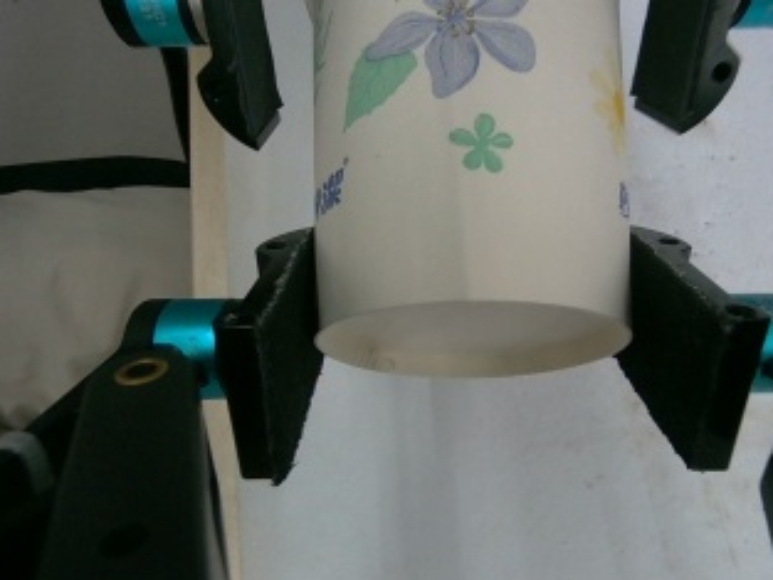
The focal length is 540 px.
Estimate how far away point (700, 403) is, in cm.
8.2
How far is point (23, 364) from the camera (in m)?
0.322
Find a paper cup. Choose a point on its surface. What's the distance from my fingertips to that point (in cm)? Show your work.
Where the fingertips would meet: at (466, 336), depth ≈ 11.2 cm
Paper cup: at (472, 198), depth ≈ 7.8 cm
Ahead = object depth − fingertip depth = 7.8 − 11.2 = -3.4 cm
Right of the fingertips ≈ -0.2 cm
Down from the fingertips ≈ -2.3 cm
Straight-line distance = √(ahead² + right² + down²) = √((-3.4)² + (-0.2)² + (-2.3)²) = 4.1 cm
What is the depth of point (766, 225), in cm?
22.5
